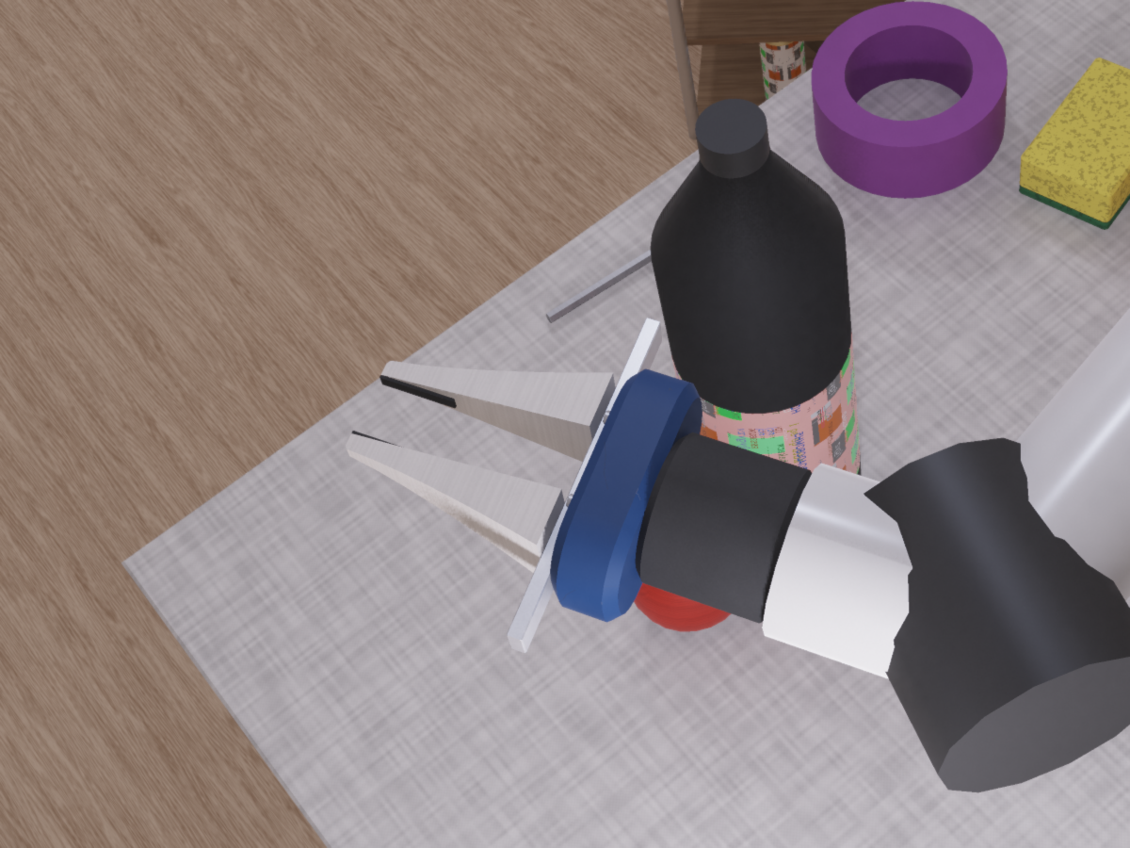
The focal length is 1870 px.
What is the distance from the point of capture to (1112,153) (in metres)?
1.085

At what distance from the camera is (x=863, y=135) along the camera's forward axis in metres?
1.105

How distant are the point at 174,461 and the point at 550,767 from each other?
53.22 inches

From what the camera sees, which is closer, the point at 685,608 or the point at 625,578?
the point at 625,578

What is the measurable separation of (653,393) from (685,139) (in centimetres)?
176.2

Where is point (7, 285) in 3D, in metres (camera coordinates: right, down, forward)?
(-0.725, -0.181, 2.436)

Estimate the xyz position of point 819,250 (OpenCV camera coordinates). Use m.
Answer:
(0.112, -0.076, 0.822)

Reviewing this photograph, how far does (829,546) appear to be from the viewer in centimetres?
61.5

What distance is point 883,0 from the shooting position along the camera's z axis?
2211mm

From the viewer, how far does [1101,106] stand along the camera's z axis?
110.4 cm

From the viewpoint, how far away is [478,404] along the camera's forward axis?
680 millimetres

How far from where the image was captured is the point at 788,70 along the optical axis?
2.281 m

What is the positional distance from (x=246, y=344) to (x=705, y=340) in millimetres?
1541

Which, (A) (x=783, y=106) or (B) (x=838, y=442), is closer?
(B) (x=838, y=442)

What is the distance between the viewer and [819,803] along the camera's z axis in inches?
37.17

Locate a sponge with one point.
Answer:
(1085, 149)

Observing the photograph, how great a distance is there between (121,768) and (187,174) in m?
0.835

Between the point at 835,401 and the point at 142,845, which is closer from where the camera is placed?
the point at 835,401
